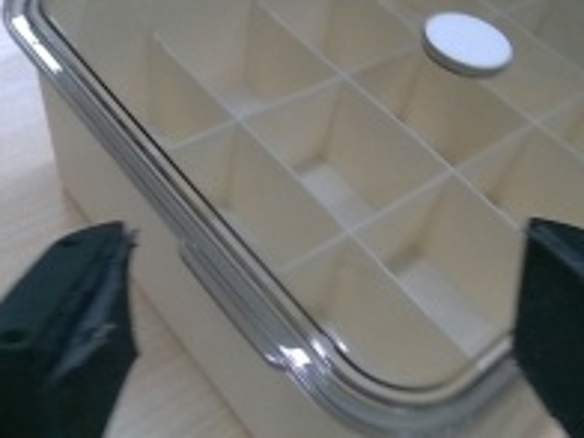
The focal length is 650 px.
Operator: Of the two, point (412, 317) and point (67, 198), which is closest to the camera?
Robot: Pretty sure it's point (412, 317).
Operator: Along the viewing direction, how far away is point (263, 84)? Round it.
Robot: Point (263, 84) sits about 32 centimetres away.
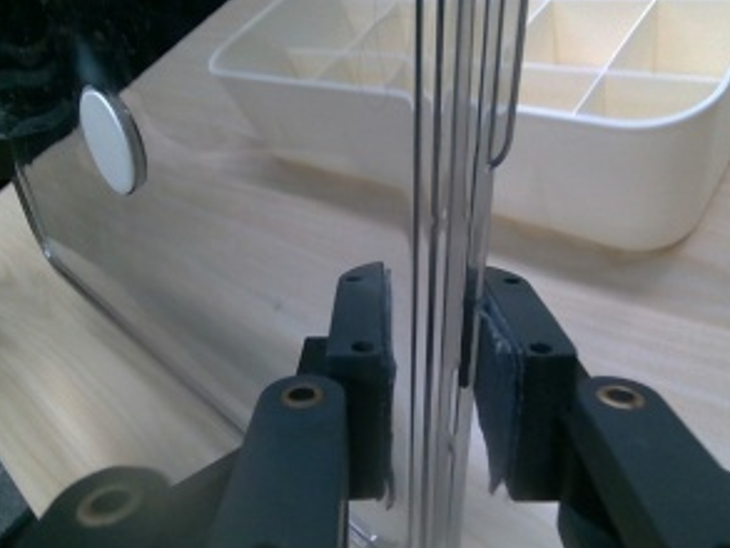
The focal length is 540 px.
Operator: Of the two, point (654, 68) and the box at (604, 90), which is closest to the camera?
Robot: Pretty sure it's the box at (604, 90).
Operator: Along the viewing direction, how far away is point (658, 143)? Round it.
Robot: Point (658, 143) sits about 18 centimetres away.
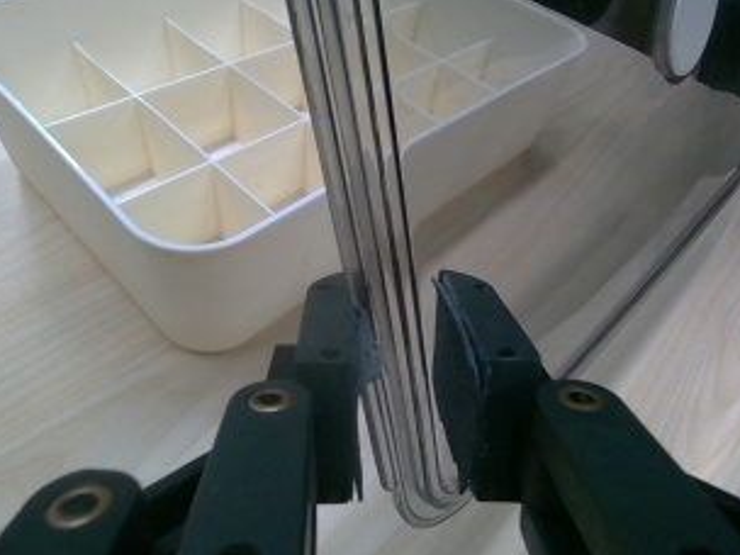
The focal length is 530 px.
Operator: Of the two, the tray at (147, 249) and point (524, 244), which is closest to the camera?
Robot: Pretty sure it's the tray at (147, 249).
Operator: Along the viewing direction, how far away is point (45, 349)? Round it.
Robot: Point (45, 349) sits about 22 centimetres away.
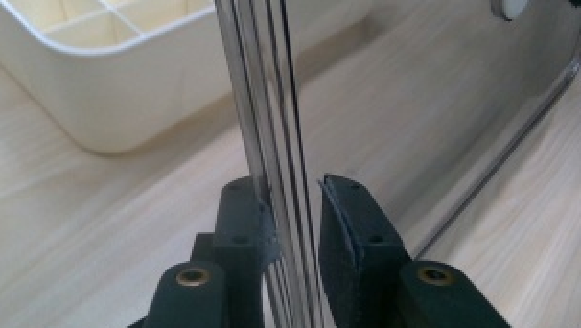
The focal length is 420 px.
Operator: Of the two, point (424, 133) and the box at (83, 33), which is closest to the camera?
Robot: Pretty sure it's the box at (83, 33).
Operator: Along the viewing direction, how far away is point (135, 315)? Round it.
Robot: Point (135, 315) sits about 18 centimetres away.
